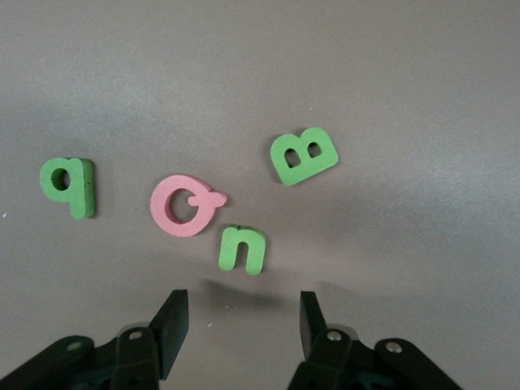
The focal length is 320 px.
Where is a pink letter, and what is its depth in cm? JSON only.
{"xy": [208, 199], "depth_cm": 16.3}
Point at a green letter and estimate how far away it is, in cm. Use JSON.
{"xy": [311, 166], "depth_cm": 15.9}
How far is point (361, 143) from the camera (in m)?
0.165
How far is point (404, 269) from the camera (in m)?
0.172
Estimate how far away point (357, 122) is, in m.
0.164
